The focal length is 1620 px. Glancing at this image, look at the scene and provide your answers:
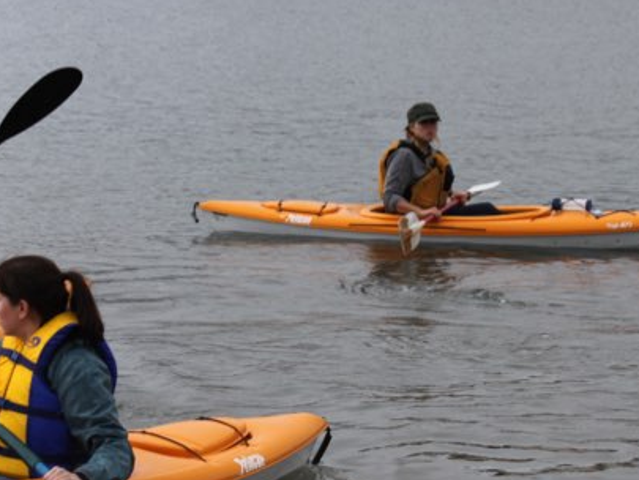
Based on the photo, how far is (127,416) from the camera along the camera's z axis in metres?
8.88

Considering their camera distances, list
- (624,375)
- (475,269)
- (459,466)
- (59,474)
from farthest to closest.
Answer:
(475,269)
(624,375)
(459,466)
(59,474)

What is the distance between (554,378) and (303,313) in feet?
7.73

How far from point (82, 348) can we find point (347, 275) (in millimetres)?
6835

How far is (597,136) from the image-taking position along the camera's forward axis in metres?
22.7

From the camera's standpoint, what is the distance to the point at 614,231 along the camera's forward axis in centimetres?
1390

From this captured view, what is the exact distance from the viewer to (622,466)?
8.03m

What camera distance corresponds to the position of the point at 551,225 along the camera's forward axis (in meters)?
13.8

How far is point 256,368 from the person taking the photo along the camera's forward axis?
995 centimetres

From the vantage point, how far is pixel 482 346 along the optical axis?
34.8ft

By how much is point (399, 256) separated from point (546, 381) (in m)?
4.09

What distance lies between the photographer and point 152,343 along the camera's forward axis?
10.6m

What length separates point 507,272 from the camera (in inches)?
513

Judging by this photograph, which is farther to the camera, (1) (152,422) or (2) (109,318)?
(2) (109,318)

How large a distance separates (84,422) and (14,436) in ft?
1.03

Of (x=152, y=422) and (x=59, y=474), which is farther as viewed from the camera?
(x=152, y=422)

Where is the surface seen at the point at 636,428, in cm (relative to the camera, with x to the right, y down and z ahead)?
(169, 101, 869)

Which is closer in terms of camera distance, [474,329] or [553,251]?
[474,329]

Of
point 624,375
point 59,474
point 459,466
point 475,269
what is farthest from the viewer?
point 475,269

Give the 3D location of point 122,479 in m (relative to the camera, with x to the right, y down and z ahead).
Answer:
(-0.77, 0.93, 6.28)

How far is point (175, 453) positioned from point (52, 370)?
3.88 feet

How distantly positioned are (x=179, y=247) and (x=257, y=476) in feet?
22.7

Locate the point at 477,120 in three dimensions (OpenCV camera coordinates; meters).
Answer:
(2.35, -1.78, 24.46)
